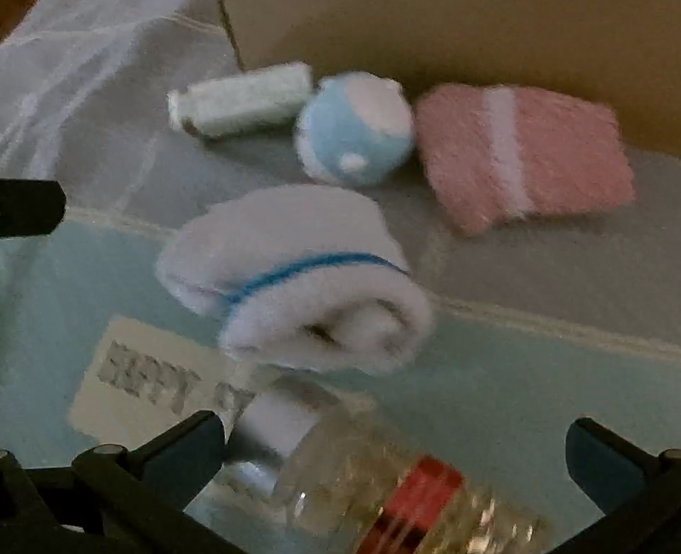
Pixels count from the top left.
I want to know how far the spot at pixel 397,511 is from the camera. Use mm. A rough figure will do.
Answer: About 101 millimetres
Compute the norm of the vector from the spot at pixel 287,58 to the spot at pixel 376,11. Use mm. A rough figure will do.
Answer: About 58 millimetres
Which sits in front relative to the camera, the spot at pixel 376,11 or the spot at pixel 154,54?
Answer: The spot at pixel 376,11
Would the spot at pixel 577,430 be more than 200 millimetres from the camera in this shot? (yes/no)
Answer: No
